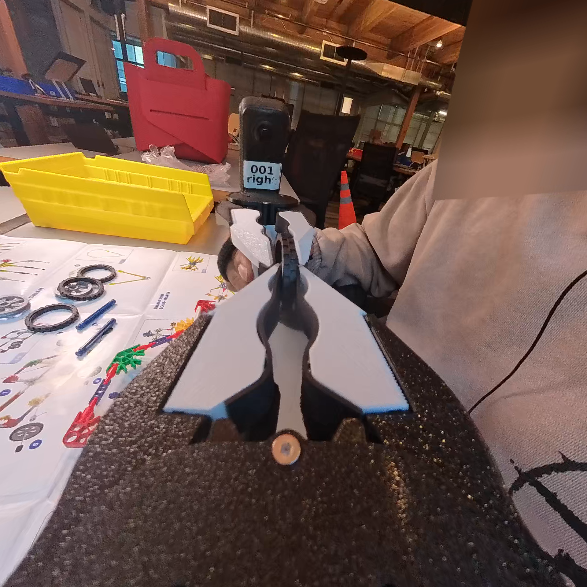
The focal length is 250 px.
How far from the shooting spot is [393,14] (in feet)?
14.006

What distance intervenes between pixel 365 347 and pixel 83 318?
34.4 cm

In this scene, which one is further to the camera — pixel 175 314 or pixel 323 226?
pixel 323 226

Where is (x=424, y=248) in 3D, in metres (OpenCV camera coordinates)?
(0.155, -0.054, 0.292)

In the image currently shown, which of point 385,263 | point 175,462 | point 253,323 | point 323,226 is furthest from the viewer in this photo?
point 323,226

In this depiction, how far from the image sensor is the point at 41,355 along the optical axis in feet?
0.794

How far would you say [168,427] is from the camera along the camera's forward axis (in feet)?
0.195

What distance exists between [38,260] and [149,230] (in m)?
0.164

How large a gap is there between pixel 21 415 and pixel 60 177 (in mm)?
384

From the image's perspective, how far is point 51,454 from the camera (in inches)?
7.04

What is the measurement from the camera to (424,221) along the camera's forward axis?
1.080 feet

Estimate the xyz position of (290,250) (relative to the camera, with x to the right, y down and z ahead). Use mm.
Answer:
(-2, -24, 140)

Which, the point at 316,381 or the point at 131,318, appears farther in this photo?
the point at 131,318

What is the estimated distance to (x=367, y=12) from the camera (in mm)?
4372

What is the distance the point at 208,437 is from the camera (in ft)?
0.196

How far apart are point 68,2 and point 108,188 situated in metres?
6.850

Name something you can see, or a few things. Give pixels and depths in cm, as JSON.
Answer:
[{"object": "small black toothed rubber tyre", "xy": [288, 270], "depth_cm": 13.0}, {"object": "red felt bag", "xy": [178, 105], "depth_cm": 84.0}, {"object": "white printed instruction sheet", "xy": [152, 286], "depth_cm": 36.4}, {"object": "grey table", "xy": [203, 235], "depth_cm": 54.7}]

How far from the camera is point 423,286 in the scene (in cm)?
26.9
